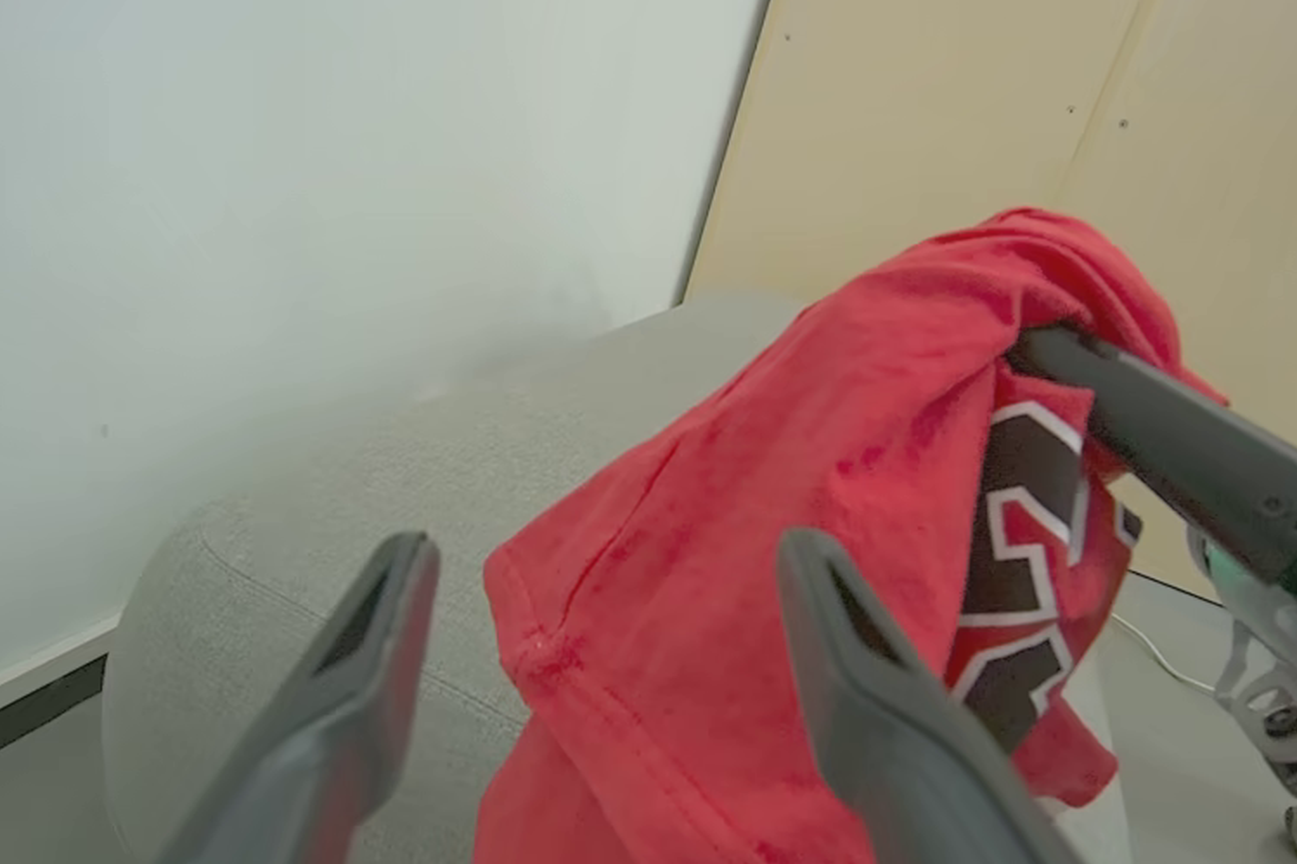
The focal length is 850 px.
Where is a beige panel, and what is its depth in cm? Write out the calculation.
Position in the image: (1036, 38)
Endpoints: (768, 8), (1094, 102)
Size in the image = √((1094 − 768)² + (102 − 8)²) = 339 px
Physical size ≈ 57.1 cm
Depth = focal length × physical size / size in the image = 850 × 57.1 / 339 = 143.2 cm
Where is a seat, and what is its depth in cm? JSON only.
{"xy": [255, 627], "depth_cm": 42.7}
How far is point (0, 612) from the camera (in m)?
0.63
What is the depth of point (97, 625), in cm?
71.8
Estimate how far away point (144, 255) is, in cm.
62.4
